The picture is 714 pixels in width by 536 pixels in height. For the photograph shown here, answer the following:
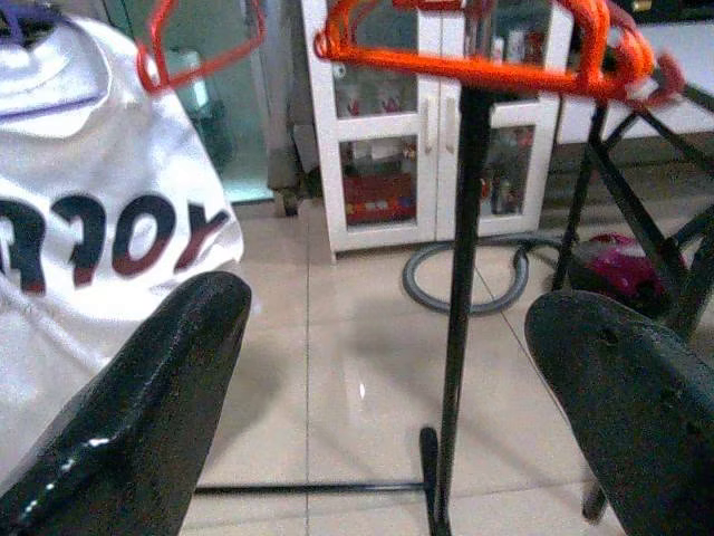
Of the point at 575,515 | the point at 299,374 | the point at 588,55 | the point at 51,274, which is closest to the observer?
the point at 588,55

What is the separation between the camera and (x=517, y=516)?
749mm

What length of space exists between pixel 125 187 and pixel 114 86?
11.0 cm

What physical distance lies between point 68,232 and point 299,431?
60.4cm

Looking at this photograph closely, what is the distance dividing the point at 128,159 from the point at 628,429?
0.542 m

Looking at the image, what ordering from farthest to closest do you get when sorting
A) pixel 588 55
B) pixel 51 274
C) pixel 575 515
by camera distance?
pixel 575 515 > pixel 51 274 > pixel 588 55

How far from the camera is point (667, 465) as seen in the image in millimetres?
66

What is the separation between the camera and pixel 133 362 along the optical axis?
65 mm

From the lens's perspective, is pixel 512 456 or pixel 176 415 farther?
pixel 512 456

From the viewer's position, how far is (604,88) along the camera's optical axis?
263 millimetres

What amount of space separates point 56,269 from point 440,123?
98.6 cm

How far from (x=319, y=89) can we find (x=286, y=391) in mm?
750

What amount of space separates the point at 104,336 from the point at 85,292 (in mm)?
67

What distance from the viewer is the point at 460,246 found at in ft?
1.560

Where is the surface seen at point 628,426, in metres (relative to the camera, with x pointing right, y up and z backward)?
(0.044, -0.026, -0.073)

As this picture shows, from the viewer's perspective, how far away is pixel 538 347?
0.098m

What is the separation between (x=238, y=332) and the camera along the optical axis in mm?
95

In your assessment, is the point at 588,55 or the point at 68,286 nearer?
the point at 588,55

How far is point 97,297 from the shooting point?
53.7 centimetres

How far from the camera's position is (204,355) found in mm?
76

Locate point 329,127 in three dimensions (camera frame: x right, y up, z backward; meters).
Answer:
(-0.074, 0.365, -1.208)

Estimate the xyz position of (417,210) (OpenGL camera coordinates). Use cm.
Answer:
(18.1, 16.0, -134.8)

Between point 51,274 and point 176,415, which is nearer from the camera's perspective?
point 176,415
